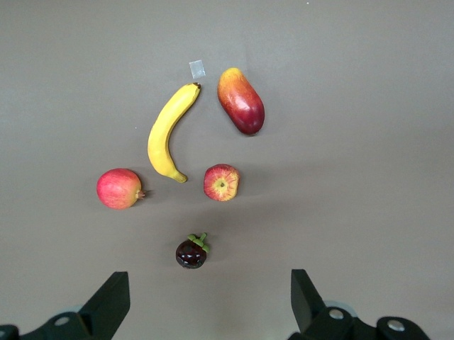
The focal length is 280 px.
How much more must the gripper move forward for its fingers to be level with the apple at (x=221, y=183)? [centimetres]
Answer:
33.1 centimetres
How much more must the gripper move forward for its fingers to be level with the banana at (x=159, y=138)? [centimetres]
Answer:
34.3 centimetres
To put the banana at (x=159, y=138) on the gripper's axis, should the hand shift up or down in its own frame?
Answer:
Up
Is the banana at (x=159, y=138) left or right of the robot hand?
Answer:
Left
